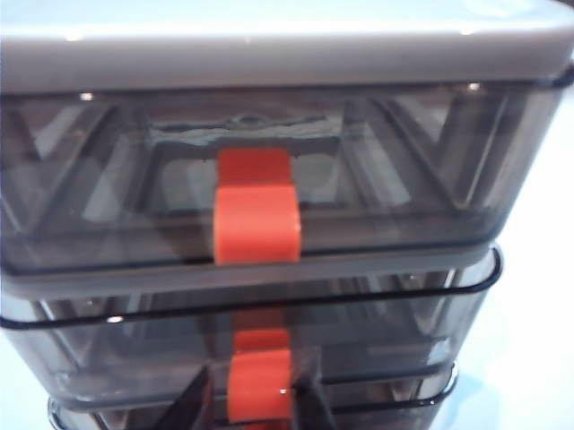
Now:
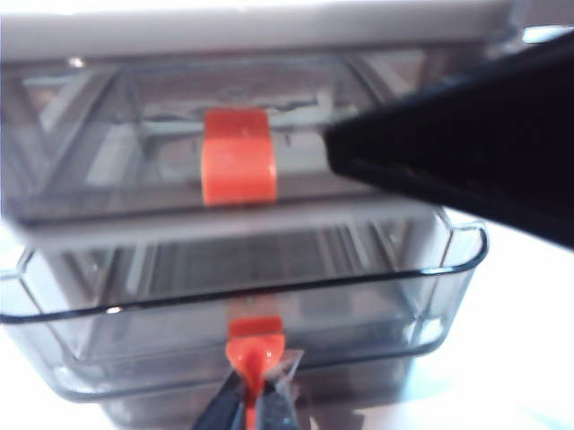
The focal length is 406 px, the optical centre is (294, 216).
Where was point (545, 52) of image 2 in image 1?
moved
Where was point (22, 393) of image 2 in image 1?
out of view
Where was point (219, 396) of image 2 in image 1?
on the gripper
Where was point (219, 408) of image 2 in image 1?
on the gripper
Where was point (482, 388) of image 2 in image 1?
out of view
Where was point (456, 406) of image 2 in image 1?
out of view
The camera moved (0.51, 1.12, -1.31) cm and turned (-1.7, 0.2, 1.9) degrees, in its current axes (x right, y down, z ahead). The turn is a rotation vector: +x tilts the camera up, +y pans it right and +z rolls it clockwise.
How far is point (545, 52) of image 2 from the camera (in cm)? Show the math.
Match in image 1: it moved, so can't triangulate
Depth ≈ 6.4 cm
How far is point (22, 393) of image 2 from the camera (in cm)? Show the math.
Match in image 1: out of view, so can't triangulate
Depth ≈ 18.1 cm
